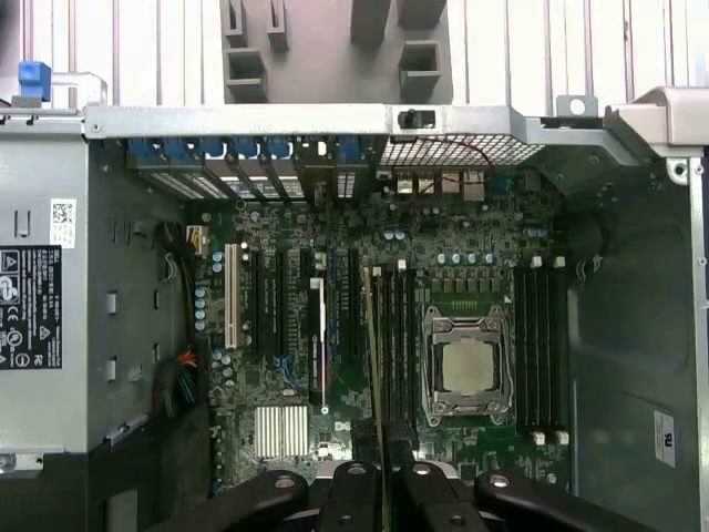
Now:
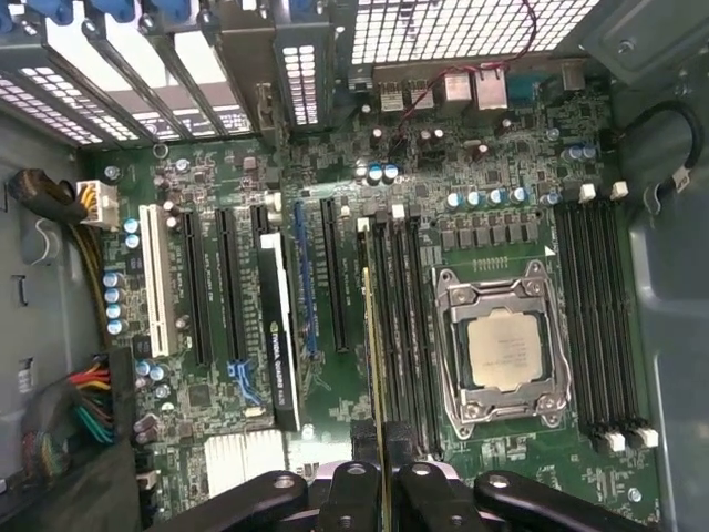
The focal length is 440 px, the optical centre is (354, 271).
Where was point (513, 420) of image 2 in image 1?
[469, 417]
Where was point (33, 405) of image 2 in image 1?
[159, 372]
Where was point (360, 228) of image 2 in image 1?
[374, 274]
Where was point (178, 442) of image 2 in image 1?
[235, 408]
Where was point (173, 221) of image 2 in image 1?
[246, 256]
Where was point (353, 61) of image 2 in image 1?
[380, 163]
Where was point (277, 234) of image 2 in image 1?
[321, 279]
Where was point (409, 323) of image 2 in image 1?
[402, 341]
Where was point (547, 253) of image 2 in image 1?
[506, 300]
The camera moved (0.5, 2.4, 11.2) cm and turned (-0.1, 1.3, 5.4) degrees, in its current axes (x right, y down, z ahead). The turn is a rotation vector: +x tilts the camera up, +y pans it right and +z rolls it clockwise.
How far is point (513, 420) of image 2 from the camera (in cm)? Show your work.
In image 1: (469, 417)
Lens distortion: small
Corrected for the turn = (469, 417) rotated by (0.1, -1.3, -5.4) degrees = (471, 404)
Parallax in x = 471 - 513 = -42 px
Pixels from centre = 471 - 354 = 117 px
Depth = (focal length · move right - pixels from centre · move ahead) / parallax = (440 · 0.5 - 117 · 11.2) / (-42) = (220 - 1310.4) / (-42) = -1090.4 / (-42) = 26.0 cm
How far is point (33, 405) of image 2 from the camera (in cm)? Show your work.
In image 1: (159, 372)
Lens distortion: small
Corrected for the turn = (159, 372) rotated by (0.1, -1.3, -5.4) degrees = (158, 391)
Parallax in x = 158 - 33 = 125 px
Pixels from centre = 158 - 354 = -196 px
Depth = (focal length · move right - pixels from centre · move ahead) / parallax = (440 · 0.5 - (-196) · 11.2) / 125 = (220 - (-2195.2)) / 125 = 2415.2 / 125 = 19.3 cm
